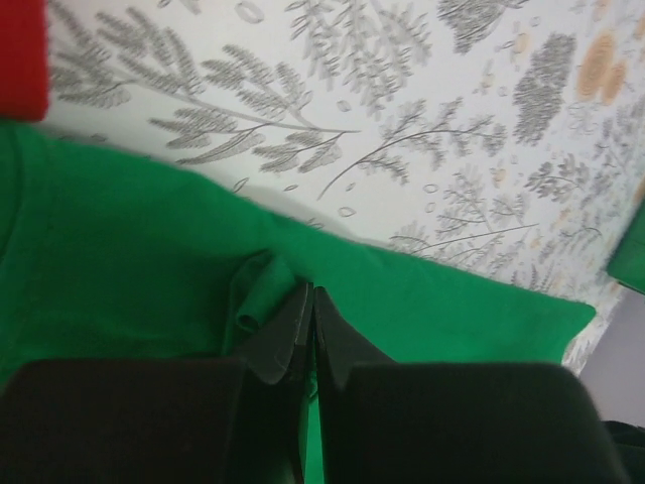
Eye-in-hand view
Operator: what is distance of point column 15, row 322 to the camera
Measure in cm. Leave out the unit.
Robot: 10
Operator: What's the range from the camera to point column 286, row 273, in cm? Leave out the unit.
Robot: 15
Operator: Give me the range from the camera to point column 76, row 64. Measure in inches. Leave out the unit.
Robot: 4
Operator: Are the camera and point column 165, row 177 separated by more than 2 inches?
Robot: Yes
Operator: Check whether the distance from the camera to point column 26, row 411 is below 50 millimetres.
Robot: Yes
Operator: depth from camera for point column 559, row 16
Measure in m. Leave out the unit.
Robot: 0.20
